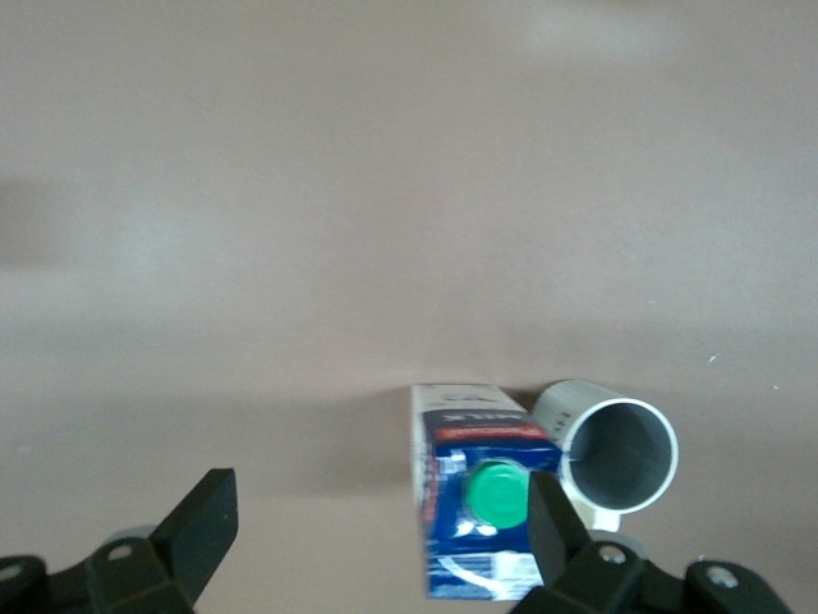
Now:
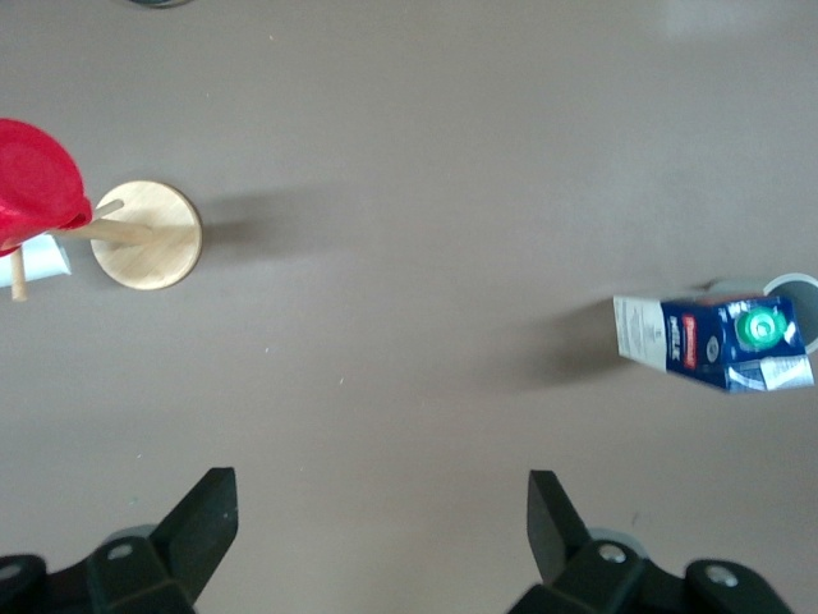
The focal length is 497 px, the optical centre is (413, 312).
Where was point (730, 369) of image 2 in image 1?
[444, 556]
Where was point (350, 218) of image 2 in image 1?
[67, 230]
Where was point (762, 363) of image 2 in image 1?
[496, 555]
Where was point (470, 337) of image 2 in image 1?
[212, 413]
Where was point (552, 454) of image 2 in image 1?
[307, 588]
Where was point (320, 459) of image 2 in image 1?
out of view
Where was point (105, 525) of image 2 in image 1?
out of view
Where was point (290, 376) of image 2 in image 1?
out of view
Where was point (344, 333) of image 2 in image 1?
[38, 384]
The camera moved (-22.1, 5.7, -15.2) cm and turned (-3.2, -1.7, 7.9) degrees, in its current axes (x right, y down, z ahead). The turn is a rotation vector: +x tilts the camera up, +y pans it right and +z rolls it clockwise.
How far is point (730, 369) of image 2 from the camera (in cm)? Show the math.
Match in image 1: (444, 556)
Lens distortion: small
Without the rotation = (444, 556) rotated by (3.2, 1.7, -7.9) degrees = (489, 516)
Disparity in x = 489 - 730 = -241 px
Pixels from centre = 489 - 413 = 76 px
Depth = (focal length * move right - pixels from centre * move ahead) / disparity = (497 * (-22.1) - 76 * (-15.2)) / (-241) = (-10983.7 - (-1155.2)) / (-241) = -9828.5 / (-241) = 40.8 cm
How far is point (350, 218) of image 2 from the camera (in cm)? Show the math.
Match in image 1: (67, 230)
Lens distortion: small
Without the rotation = (67, 230) rotated by (3.2, 1.7, -7.9) degrees = (76, 250)
Disparity in x = 76 - 350 = -274 px
Pixels from centre = 76 - 413 = -337 px
Depth = (focal length * move right - pixels from centre * move ahead) / disparity = (497 * (-22.1) - (-337) * (-15.2)) / (-274) = (-10983.7 - 5122.4) / (-274) = -16106.1 / (-274) = 58.8 cm
